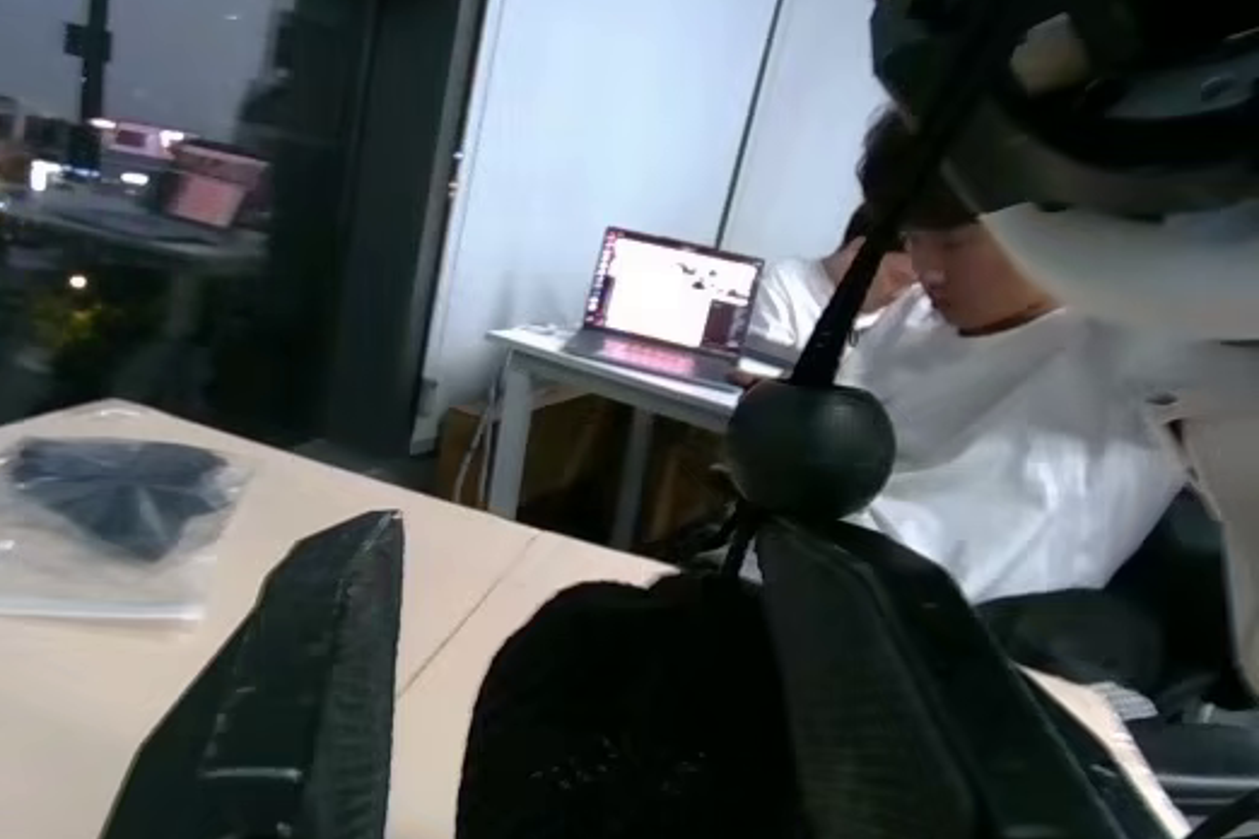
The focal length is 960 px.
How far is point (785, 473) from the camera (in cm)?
11.1
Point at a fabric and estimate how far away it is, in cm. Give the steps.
Location: (1035, 476)
Edges: (1004, 333), (1027, 592)
Size in pixels = √((1027 − 1004)² + (592 − 333)²) = 260 px
Physical size ≈ 27.0 cm
Depth = focal length × physical size / size in pixels = 960 × 27.0 / 260 = 99.7 cm
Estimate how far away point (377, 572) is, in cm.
9.3
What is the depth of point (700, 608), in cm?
11.2
